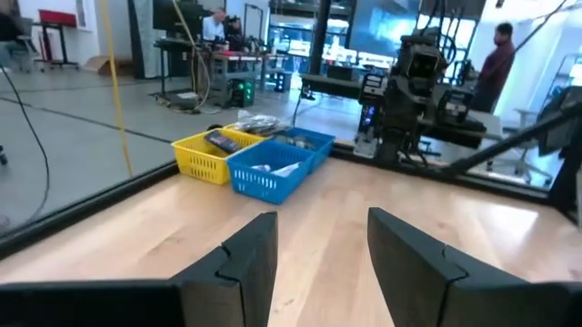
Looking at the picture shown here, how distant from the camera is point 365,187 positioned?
0.586 meters

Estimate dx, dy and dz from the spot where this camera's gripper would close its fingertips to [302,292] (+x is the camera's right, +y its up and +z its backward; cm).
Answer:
(-0.1, -11.4, -20.1)

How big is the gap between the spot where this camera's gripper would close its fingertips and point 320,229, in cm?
32.8

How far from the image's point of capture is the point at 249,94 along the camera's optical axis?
4.886 m

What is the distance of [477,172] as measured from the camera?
0.713m

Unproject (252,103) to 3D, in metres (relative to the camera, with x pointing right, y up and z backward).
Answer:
(-0.691, 1.067, -4.964)

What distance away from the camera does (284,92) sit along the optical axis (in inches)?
228.12

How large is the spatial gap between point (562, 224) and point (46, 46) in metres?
7.475

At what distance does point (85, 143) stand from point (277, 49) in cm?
362.1

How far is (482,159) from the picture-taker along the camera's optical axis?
2.085 ft

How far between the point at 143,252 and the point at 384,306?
271 mm

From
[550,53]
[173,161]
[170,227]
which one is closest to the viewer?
[170,227]

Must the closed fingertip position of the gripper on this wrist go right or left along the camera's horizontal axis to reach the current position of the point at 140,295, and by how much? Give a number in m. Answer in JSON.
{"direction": "left", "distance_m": 0.029}

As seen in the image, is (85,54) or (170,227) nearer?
(170,227)

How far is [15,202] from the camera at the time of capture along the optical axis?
1.731 metres

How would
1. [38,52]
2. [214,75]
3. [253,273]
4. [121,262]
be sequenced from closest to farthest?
1. [253,273]
2. [121,262]
3. [214,75]
4. [38,52]

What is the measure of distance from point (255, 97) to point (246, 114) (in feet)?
16.085

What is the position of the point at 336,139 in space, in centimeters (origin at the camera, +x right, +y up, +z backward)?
(12.9, 8.0, -87.5)

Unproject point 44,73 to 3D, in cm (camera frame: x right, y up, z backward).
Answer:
(-446.3, 167.2, -521.5)

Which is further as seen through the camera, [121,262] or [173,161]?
[173,161]

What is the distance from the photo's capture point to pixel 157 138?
306.1 cm

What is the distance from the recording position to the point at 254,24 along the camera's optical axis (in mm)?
5028

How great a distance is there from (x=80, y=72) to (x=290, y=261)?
23.166 ft

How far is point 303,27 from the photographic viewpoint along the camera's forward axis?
17.008 feet

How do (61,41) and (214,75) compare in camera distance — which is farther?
(61,41)

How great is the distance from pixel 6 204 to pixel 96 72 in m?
5.064

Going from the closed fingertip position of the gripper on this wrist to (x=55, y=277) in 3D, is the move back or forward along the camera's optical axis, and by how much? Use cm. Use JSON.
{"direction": "forward", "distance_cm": 17.5}
